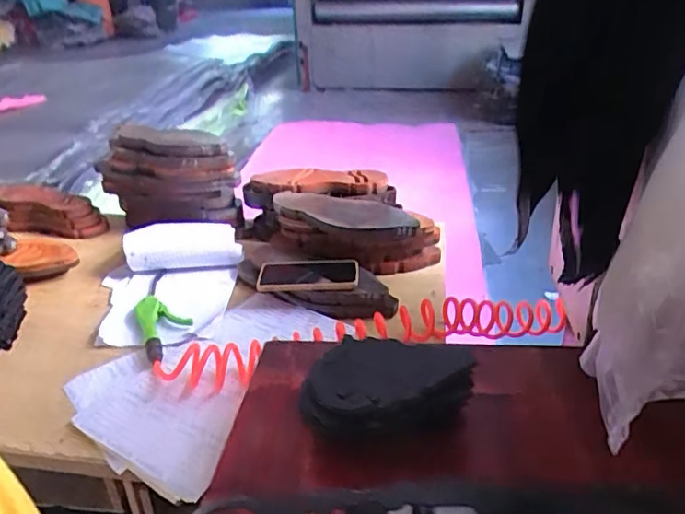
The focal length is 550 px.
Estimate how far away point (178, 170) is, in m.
1.04
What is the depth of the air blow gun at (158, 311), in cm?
88.5
